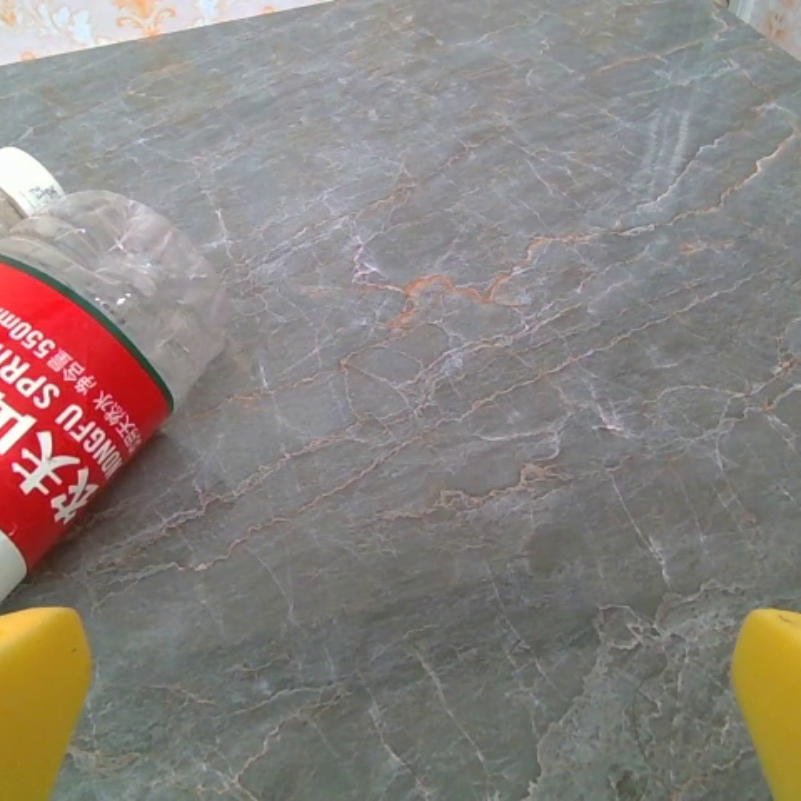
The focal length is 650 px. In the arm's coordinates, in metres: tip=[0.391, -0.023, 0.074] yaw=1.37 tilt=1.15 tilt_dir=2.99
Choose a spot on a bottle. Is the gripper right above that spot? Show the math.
Bottle: at (32, 374)
Spot straight below the gripper: (440, 734)
Gap right in the image ≈ -0.085 m
Gap up in the image ≈ 0.063 m
Image right, in the arm's axes = (cos(yaw), sin(yaw)) = (cos(1.37), sin(1.37)) = (0.199, 0.980)
Image up, in the arm's axes = (-sin(yaw), cos(yaw)) = (-0.980, 0.199)
Move = gap right * image right + gap up * image up = -0.085 * (0.199, 0.980) + 0.063 * (-0.980, 0.199) = (-0.079, -0.071) m
Goal = tip + move = (0.391, -0.023) + (-0.079, -0.071) = (0.312, -0.094) m
Length of the move = sqrt((-0.079)^2 + (-0.071)^2) = 0.106 m
Lined up (within 0.02 m)? 0.106 >= 0.02, so no
